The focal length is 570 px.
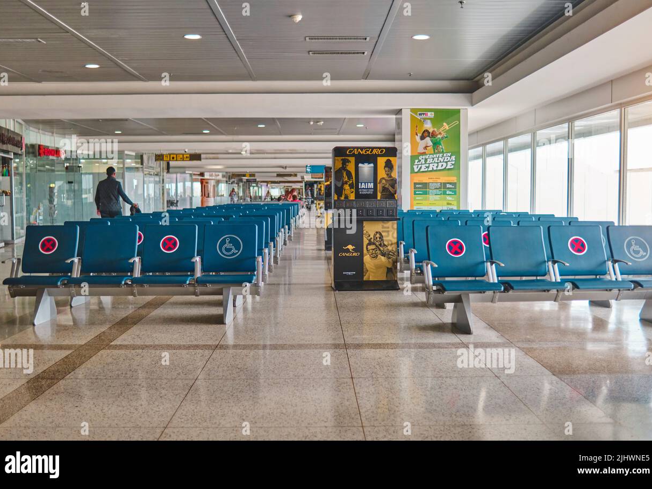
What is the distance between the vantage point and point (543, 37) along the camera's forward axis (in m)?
8.54

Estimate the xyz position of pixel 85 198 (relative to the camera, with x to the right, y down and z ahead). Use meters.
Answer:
(-8.41, -1.62, 20.07)

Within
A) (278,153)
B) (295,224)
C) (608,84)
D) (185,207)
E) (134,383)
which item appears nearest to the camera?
(134,383)

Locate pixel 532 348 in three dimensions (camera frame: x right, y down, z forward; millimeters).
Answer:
(1701, 855, 4715)

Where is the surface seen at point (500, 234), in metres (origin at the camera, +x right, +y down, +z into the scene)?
(1.78, -0.10, 5.87)

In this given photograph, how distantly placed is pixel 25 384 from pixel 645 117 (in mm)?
9628

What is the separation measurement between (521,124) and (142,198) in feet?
58.8

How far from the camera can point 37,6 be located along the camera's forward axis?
699cm

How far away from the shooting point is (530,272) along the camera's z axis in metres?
5.80

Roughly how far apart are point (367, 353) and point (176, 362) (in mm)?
1472

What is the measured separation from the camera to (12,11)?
7.15 metres

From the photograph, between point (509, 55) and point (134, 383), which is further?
point (509, 55)

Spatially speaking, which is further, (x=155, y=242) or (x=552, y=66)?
(x=552, y=66)

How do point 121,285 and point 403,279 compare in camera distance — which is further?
point 403,279

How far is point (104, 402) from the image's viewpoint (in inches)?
136

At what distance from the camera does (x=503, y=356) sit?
14.7 feet

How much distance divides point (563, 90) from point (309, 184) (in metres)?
48.7

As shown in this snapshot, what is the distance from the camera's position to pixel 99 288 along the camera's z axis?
563 cm

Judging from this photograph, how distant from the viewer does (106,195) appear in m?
10.3

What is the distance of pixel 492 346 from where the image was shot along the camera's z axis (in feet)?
15.6

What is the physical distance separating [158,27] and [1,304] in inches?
163

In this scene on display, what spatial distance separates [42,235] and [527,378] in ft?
16.8

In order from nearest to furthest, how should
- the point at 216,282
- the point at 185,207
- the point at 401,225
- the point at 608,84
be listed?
1. the point at 216,282
2. the point at 401,225
3. the point at 608,84
4. the point at 185,207
